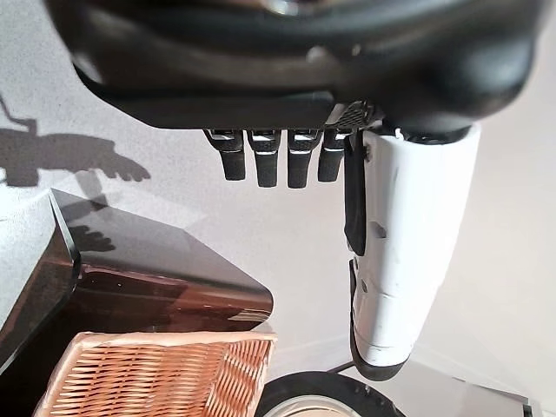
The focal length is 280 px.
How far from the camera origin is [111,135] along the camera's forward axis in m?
0.59

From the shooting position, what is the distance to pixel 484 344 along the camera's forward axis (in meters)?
1.38

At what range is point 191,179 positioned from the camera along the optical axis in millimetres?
734

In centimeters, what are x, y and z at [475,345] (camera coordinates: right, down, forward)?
(95.6, 69.8, 139.5)

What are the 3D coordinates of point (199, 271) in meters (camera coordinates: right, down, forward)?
(-0.118, 0.091, 0.385)

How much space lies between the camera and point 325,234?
1.19 meters

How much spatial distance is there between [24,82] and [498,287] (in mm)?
1829

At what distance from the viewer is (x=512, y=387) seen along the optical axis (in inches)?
51.36

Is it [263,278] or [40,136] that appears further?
[263,278]

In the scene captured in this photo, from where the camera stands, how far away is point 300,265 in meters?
1.08

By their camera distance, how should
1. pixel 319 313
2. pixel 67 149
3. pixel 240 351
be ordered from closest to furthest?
pixel 240 351 < pixel 67 149 < pixel 319 313

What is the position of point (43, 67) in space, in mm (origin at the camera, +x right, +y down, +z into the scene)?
(-438, -252, 504)

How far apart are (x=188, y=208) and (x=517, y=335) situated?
1.57 metres

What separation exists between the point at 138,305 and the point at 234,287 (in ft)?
0.44

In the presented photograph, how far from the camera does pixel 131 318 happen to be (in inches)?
11.82

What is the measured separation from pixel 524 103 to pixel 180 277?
1.70m

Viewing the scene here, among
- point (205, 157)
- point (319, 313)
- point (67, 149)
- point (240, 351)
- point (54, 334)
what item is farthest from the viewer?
point (319, 313)

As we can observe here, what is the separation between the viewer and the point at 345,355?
1.38 meters

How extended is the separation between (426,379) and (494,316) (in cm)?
45.5

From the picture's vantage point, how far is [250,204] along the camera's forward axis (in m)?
0.88

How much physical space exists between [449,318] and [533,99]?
3.766ft

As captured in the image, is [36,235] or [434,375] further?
[434,375]

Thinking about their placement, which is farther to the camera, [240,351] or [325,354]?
[325,354]
